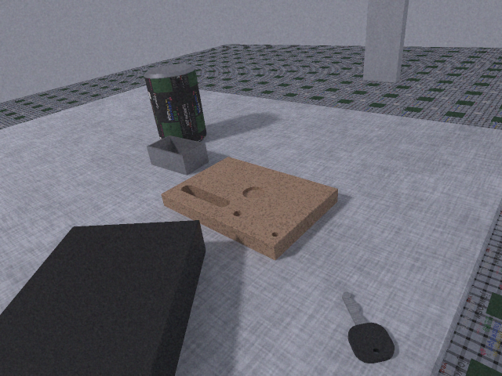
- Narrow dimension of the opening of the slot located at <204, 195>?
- 1.4 centimeters
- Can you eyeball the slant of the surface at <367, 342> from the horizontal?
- 0 deg
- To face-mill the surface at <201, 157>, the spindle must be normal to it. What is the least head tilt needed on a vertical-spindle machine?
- 90 deg
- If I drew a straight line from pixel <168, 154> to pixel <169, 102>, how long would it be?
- 8.8 centimeters
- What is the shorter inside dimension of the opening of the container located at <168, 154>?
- 3.7 centimeters
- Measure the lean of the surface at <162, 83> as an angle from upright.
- 0 deg
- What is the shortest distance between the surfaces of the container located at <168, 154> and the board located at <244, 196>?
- 3.4 centimeters
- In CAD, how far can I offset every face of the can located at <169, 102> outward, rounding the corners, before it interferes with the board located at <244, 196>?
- 10.3 centimeters
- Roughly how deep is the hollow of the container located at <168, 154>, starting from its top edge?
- 2.6 centimeters
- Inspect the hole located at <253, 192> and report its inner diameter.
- 2.3 centimeters
